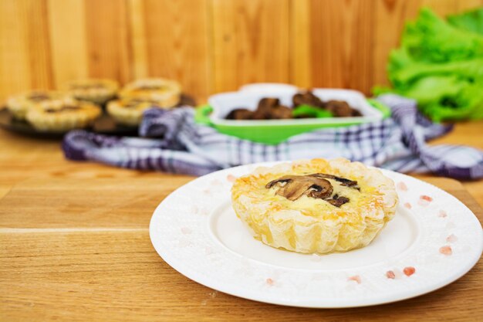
Tell me the actual length of the blurred background tart near (x=62, y=115). Report lengths in inches. Answer: 3.4
Now find how far the golden baked pastry near (x=315, y=205) is from the blurred background tart near (x=62, y=115). Report lengths in inches. Answer: 17.5
which is deeper the blurred background tart near (x=62, y=115) or the golden baked pastry near (x=315, y=205) Answer: blurred background tart
Whats the length of the golden baked pastry near (x=315, y=205)
Report lengths in inches. Answer: 4.8
